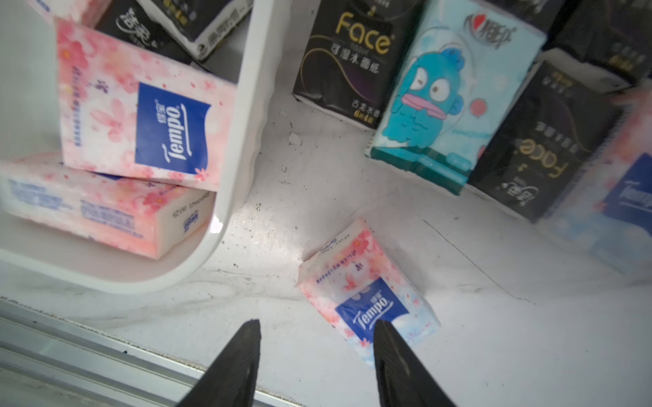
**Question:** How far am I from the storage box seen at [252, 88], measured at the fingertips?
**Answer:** 0.090 m

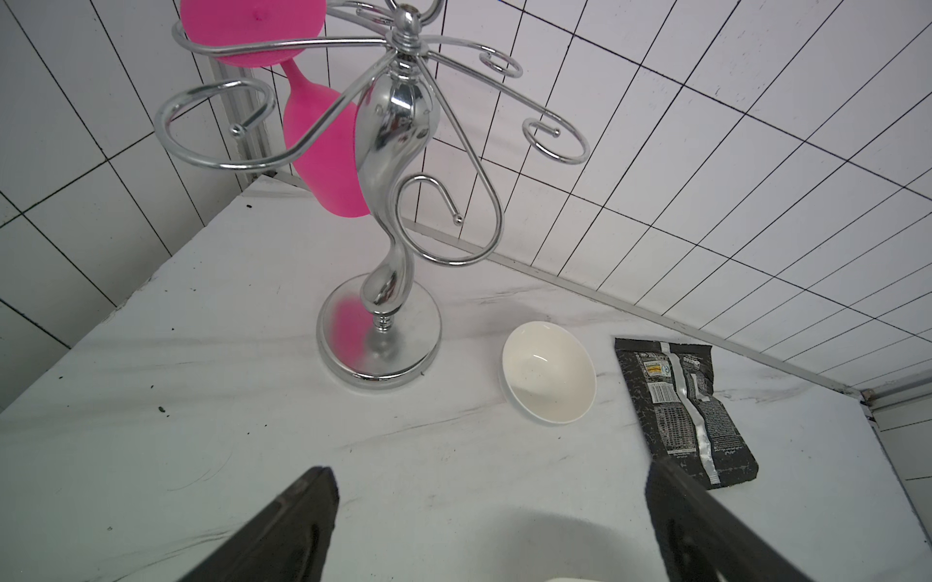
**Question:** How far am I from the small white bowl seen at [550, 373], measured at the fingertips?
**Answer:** 0.344 m

